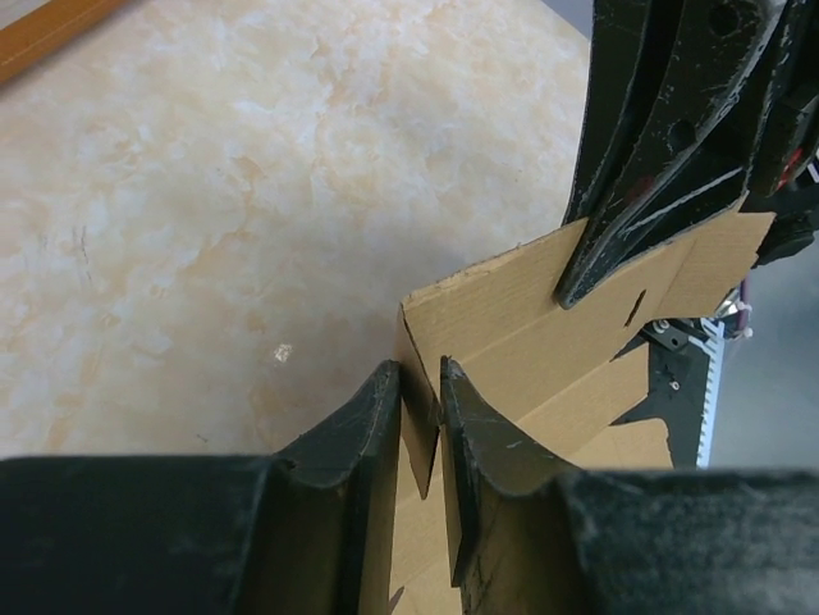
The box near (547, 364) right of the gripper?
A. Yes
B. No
A
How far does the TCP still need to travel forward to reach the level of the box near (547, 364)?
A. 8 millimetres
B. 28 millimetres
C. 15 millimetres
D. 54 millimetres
D
